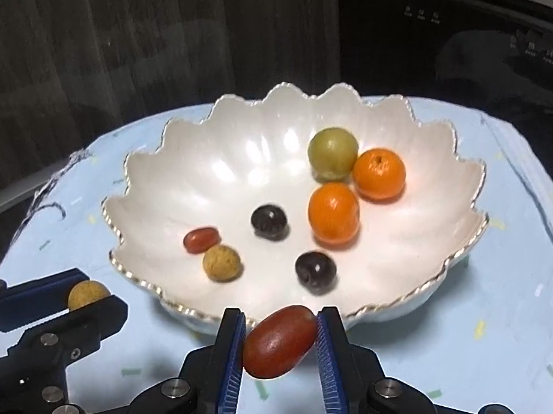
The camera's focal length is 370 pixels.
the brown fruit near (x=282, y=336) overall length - 2.8 cm
